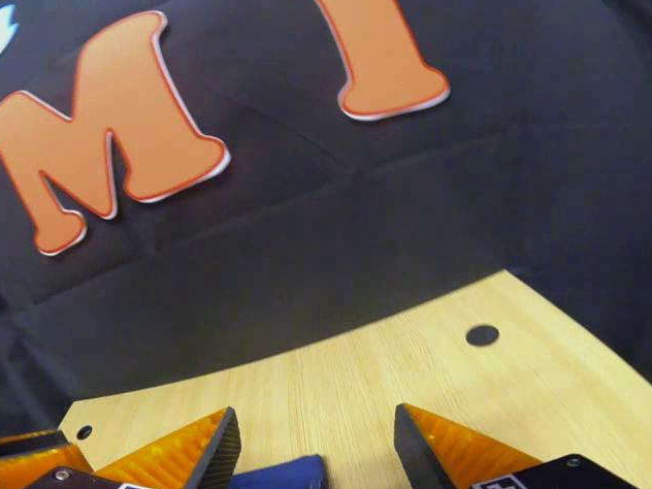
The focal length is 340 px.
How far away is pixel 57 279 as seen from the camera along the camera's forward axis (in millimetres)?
398

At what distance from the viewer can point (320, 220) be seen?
1.421 feet

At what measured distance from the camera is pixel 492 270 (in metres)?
0.549

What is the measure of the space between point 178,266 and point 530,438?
51.4 centimetres

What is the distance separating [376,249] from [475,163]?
0.204m

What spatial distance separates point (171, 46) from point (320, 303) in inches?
18.24

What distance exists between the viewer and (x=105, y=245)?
391 millimetres

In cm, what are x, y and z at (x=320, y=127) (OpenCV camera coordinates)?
(-0.5, -15.8, 37.1)

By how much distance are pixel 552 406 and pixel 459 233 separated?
317 millimetres

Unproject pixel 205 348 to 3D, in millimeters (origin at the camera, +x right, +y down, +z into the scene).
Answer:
(-209, 203, 522)

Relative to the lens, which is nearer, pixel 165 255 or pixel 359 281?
pixel 165 255

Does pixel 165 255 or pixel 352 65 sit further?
pixel 165 255

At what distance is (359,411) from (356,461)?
89mm

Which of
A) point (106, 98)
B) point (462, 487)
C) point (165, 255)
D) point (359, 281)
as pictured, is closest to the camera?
point (462, 487)

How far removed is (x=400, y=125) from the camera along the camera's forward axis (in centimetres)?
38.5

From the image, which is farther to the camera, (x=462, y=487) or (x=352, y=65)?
(x=352, y=65)

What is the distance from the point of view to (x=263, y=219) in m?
0.418

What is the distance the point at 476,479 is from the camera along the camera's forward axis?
0.228 feet

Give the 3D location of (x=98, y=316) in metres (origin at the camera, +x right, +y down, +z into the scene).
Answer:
(-0.382, 0.129, 0.448)

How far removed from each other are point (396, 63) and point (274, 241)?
1.014ft

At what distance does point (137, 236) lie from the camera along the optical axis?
396 millimetres

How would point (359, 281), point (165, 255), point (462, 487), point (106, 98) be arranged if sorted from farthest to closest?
1. point (359, 281)
2. point (165, 255)
3. point (106, 98)
4. point (462, 487)

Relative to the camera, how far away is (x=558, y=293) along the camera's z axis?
0.559 metres
